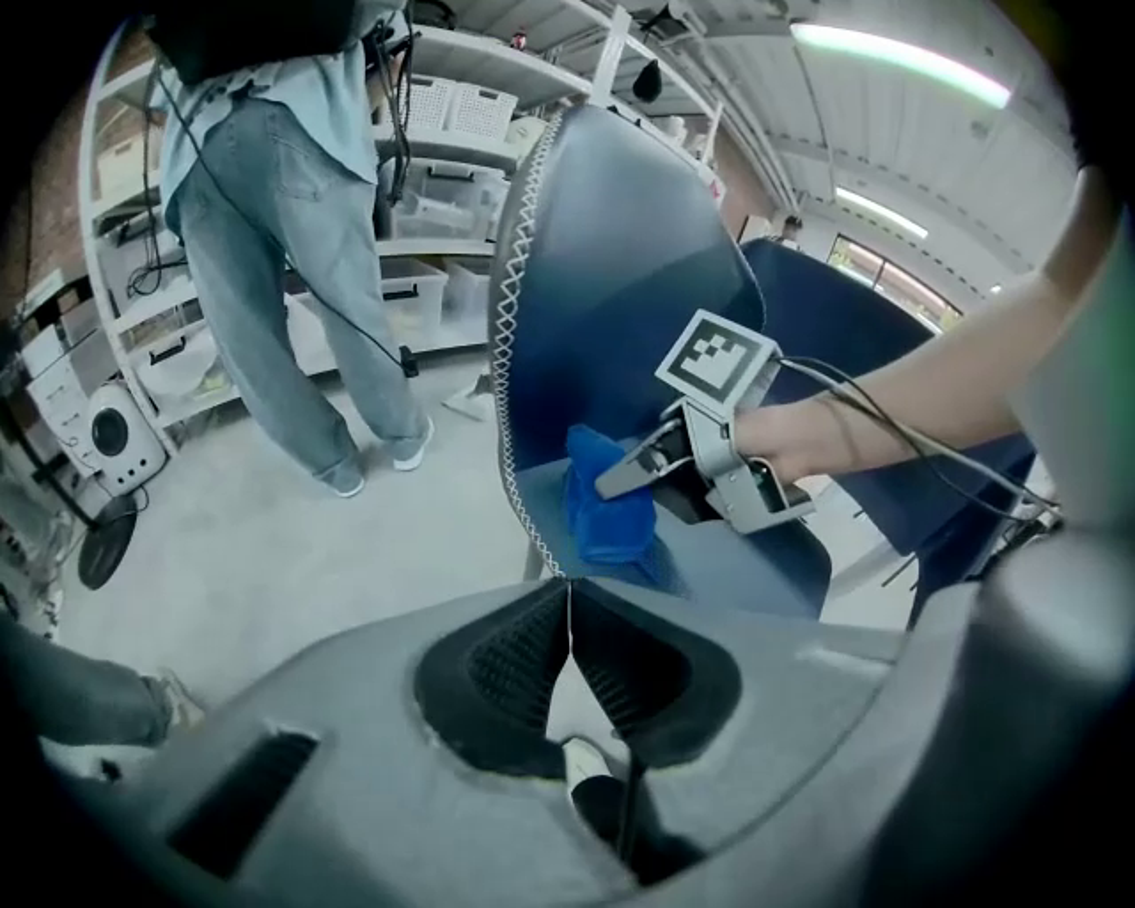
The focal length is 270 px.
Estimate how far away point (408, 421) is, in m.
0.71
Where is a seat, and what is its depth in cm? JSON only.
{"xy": [616, 243], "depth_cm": 19.0}
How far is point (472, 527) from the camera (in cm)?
69.8
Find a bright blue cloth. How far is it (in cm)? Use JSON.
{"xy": [612, 531], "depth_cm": 25.0}
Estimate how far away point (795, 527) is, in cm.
33.7
